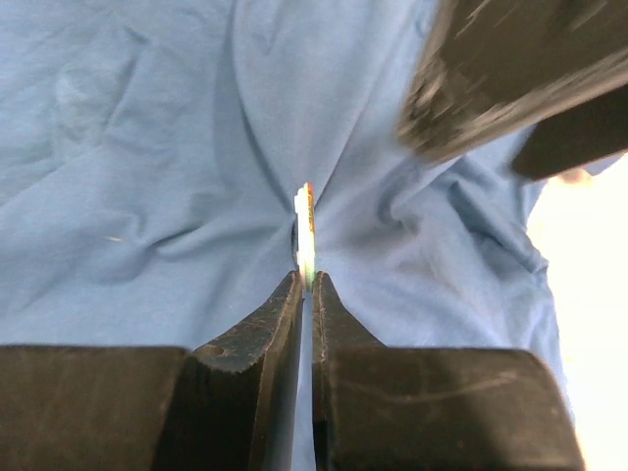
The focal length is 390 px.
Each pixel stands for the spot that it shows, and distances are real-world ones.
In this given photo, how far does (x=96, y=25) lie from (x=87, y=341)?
7.11 inches

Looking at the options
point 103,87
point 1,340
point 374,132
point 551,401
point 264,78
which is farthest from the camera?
point 374,132

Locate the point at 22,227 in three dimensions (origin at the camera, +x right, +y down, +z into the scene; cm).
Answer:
(-15.8, -0.3, 20.1)

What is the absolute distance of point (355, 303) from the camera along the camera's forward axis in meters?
0.269

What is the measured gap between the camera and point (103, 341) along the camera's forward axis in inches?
8.31

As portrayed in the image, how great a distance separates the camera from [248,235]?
0.245 m

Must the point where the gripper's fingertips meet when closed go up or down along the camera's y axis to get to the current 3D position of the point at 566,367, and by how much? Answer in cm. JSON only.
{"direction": "down", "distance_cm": 11.0}

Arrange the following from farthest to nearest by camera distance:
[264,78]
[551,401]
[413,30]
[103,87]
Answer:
1. [413,30]
2. [264,78]
3. [103,87]
4. [551,401]

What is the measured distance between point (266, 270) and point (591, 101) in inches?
7.41

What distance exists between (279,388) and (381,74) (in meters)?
0.263

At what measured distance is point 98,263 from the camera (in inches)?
8.25

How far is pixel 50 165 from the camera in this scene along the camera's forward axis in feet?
0.678

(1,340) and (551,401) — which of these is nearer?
(551,401)

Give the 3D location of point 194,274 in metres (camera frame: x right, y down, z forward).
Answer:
(-0.076, 0.025, 0.232)

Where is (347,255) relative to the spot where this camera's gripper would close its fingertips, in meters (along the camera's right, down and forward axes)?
(0.024, -0.003, 0.122)

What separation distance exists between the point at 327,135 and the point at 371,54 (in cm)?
7.3

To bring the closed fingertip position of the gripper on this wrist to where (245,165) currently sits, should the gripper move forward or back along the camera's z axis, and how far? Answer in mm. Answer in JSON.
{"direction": "forward", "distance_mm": 96}

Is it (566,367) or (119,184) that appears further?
(566,367)

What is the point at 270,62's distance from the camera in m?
0.259

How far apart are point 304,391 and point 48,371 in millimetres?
26

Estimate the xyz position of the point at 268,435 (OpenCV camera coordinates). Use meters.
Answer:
(-0.009, 0.033, 0.063)

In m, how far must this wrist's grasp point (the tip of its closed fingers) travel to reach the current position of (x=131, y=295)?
0.123

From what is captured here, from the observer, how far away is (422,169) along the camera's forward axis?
0.929 ft

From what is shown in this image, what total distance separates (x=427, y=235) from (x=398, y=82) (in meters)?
0.118

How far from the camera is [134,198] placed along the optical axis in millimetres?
218

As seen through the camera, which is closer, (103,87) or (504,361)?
(504,361)

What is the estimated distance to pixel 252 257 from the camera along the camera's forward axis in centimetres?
24.6
